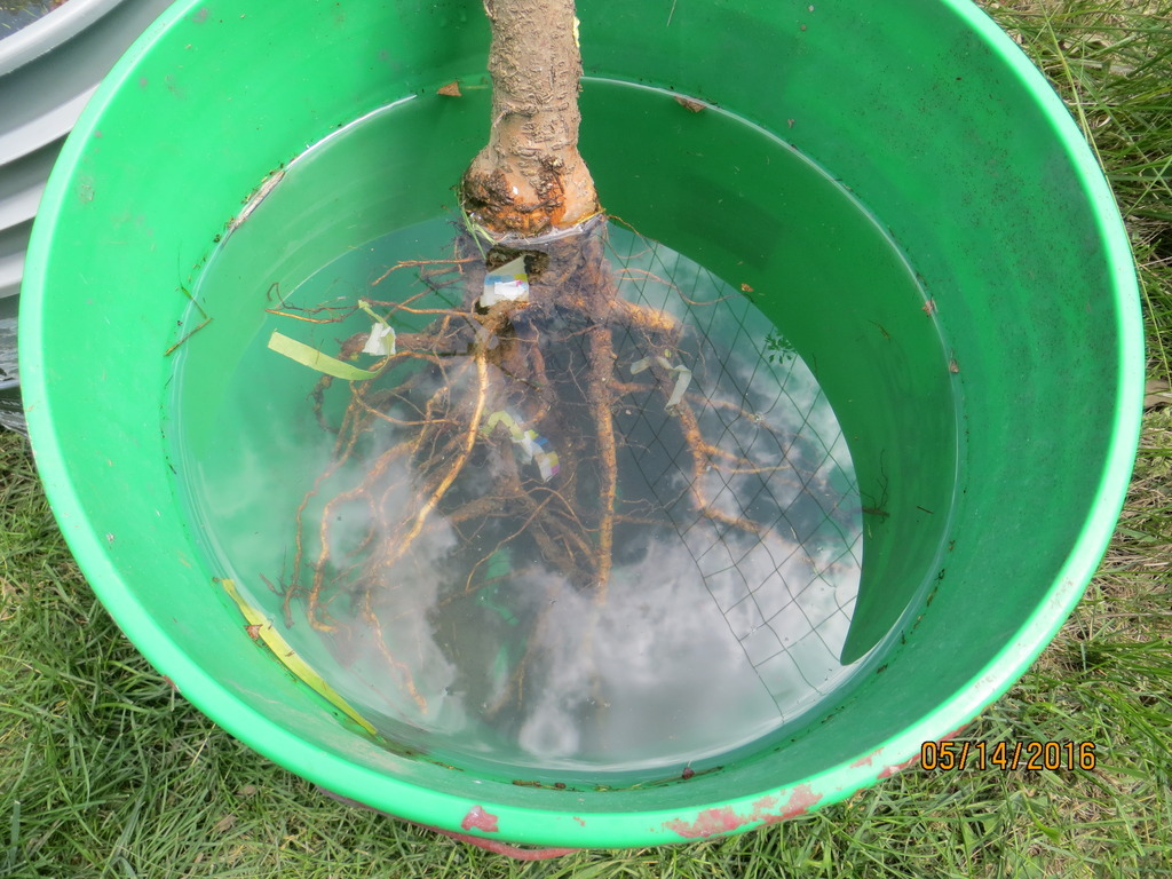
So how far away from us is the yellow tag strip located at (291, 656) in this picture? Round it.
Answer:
47 cm
